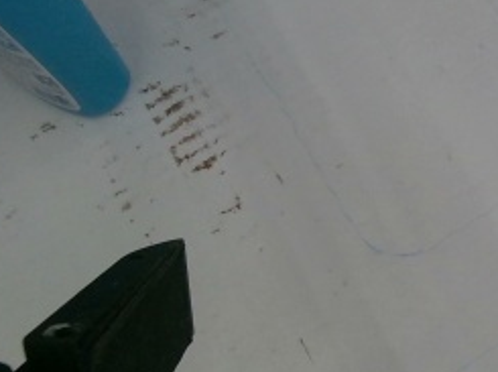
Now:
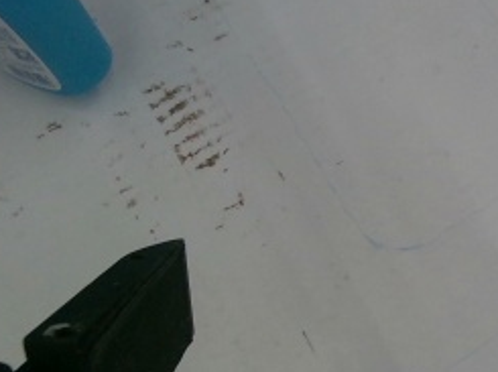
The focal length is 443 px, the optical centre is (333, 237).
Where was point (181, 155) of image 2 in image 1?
[178, 157]
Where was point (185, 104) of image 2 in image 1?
[182, 105]
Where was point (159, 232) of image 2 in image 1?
[154, 236]
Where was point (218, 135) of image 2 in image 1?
[215, 136]
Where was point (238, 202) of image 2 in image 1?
[235, 205]
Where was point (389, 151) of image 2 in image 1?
[390, 154]
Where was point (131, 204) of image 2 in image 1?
[126, 207]
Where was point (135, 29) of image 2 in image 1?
[131, 27]
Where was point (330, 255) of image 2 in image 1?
[328, 260]
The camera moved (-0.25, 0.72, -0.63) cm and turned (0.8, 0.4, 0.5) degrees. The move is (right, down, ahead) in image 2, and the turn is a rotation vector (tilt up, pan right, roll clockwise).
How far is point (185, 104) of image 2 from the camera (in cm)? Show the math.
Match in image 1: (182, 105)
Lens distortion: small
With the camera's turn undone = (182, 105) rotated by (-0.8, -0.4, -0.5) degrees = (178, 113)
Shift in y = 113 - 104 = 9 px, too small to triangulate
Depth by eye ≈ 29.5 cm
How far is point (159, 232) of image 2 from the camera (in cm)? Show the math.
Match in image 1: (154, 236)
Lens distortion: small
With the camera's turn undone = (154, 236) rotated by (-0.8, -0.4, -0.5) degrees = (150, 244)
Shift in y = 244 - 232 = 12 px
Pixels from centre = 244 - 237 = 7 px
Depth = (focal length * move down - pixels from centre * move ahead) / shift = (443 * 0.72 - 7 * (-0.63)) / 12 = (318.96 - (-4.41)) / 12 = 323.37 / 12 = 26.9 cm
